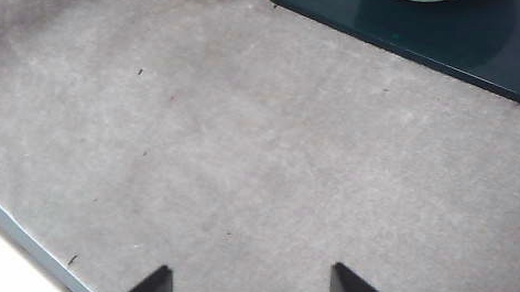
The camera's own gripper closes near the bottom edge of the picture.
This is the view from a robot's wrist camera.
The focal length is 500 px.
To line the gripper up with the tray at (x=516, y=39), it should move 17.2 cm right and 2.9 cm up.
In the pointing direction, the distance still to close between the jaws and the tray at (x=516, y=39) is 22.5 cm.
